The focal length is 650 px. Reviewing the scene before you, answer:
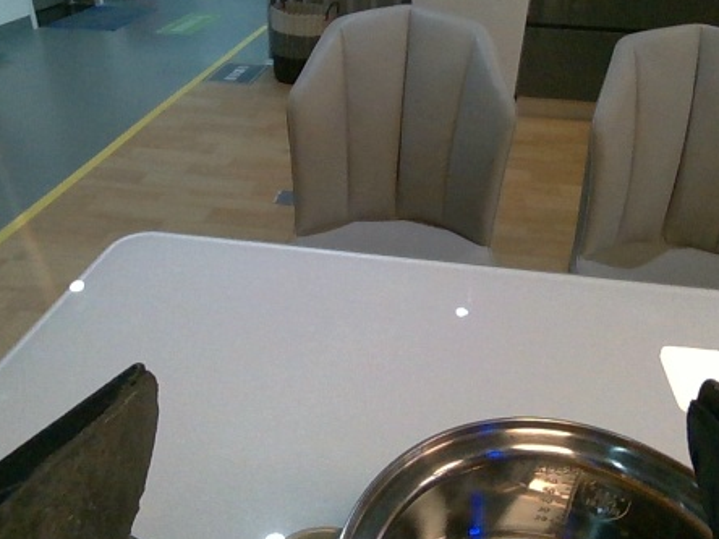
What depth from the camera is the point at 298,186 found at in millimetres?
1426

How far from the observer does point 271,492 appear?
0.518m

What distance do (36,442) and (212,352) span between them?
1.983ft

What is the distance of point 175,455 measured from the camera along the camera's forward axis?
1.806 feet

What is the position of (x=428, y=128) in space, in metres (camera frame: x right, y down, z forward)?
(0.148, -0.303, 1.383)

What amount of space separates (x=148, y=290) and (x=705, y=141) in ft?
3.578

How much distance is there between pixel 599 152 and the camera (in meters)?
1.261

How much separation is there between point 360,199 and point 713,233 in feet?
2.491

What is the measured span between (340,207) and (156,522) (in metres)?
1.054

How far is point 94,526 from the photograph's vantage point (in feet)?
0.270

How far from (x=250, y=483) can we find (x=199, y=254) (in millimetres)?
382

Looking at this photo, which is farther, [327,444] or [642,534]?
[327,444]

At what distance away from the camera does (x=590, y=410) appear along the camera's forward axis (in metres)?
0.604

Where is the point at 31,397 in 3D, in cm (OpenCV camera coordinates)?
(-30.7, 12.0, 60.6)

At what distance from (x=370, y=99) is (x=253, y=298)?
0.748 m

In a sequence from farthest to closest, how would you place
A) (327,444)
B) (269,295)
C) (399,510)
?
(269,295) → (327,444) → (399,510)

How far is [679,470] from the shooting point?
14.14 inches

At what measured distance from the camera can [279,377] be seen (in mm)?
638

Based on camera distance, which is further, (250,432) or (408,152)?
(408,152)

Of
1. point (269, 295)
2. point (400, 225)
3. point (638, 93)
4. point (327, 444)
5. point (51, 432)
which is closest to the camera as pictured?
point (51, 432)

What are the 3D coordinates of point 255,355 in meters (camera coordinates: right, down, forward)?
(-0.107, 0.088, 0.666)

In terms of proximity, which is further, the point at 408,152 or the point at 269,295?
the point at 408,152

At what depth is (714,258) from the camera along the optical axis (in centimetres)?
137.5
